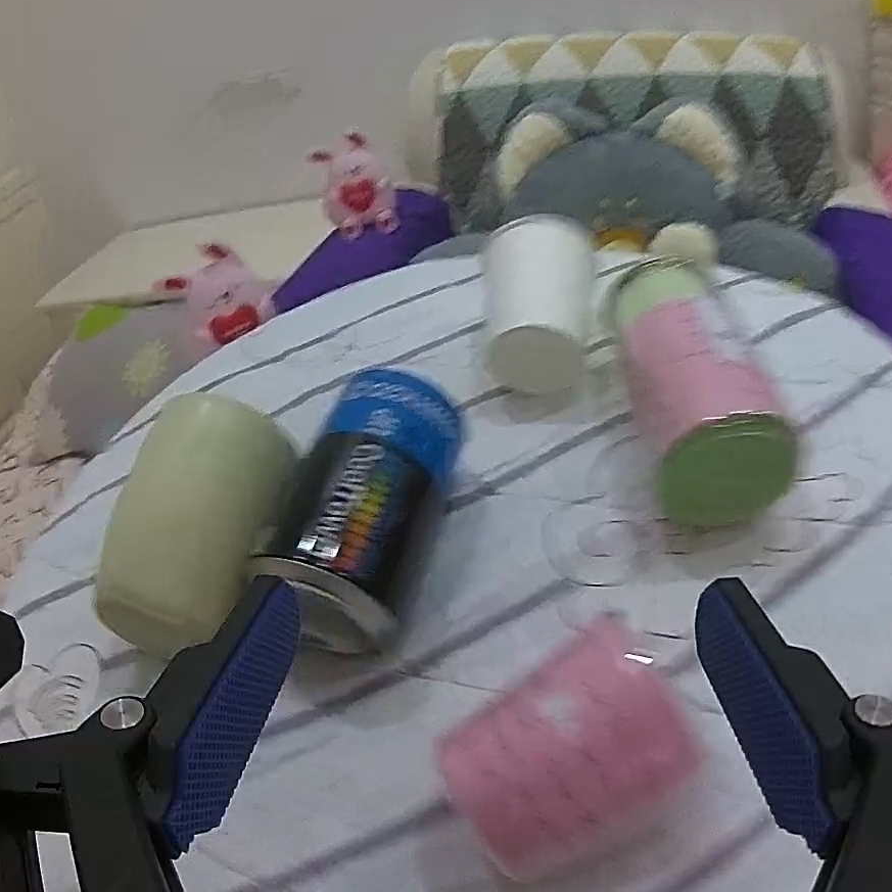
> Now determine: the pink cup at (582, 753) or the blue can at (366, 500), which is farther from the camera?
The blue can is farther.
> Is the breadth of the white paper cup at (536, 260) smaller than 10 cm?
Yes
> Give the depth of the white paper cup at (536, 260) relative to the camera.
The camera is 34.0 cm from the white paper cup at (536, 260).
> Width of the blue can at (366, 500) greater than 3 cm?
Yes
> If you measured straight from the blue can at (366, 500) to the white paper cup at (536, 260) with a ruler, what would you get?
~17.8 cm
